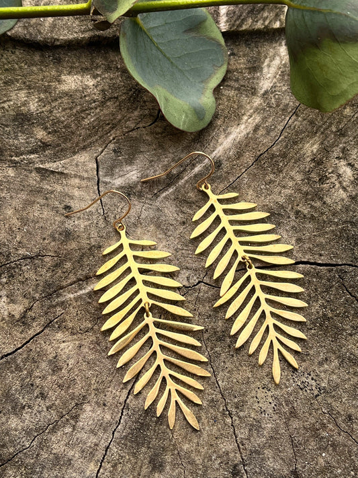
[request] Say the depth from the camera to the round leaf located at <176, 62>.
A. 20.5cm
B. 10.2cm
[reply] A.
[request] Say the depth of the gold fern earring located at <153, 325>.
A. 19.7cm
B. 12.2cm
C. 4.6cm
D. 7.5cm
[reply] A.
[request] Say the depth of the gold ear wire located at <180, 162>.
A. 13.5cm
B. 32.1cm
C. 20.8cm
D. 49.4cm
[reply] C.
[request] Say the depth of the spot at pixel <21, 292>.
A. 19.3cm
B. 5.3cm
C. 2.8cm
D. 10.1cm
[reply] A.
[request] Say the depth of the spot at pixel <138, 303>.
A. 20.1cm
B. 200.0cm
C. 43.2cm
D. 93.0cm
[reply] A.
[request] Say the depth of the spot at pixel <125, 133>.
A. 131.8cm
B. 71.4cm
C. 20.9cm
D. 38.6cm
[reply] C.
